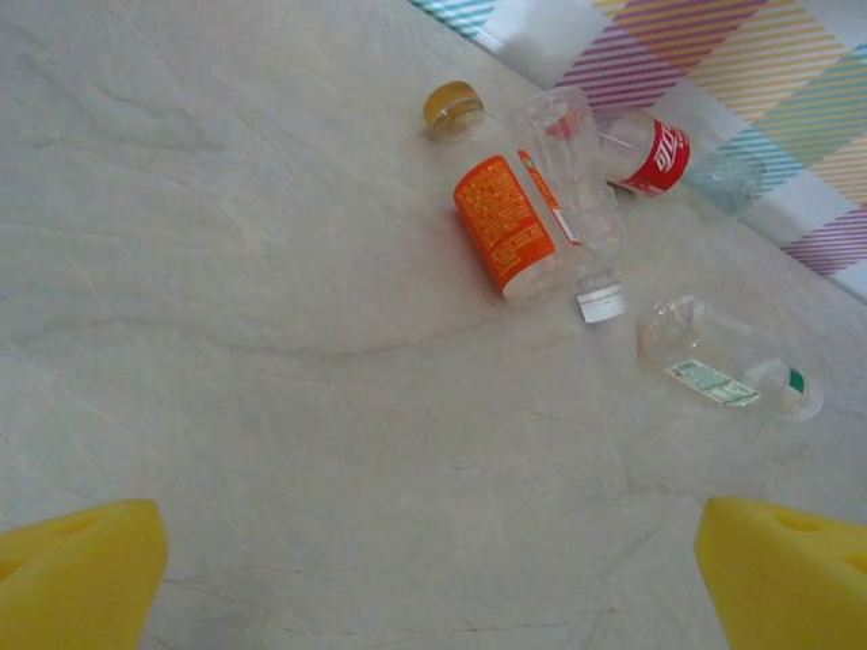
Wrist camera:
> If a crop box centered on the red label at (664, 168) were slid until it was centered on the orange label at (510, 236), would it slide left or right?
left
> If pixels are streamed from the bottom row upward, does the white cap at (600, 305) arrive after the red label at (664, 168)?
no
> Where, left or right, would the red label at (664, 168) be in a left-right mirrored copy of the picture?
left
> When a scanner sweeps this picture from top to bottom, does it reach the red label at (664, 168) earlier than the white cap at (600, 305)?
yes
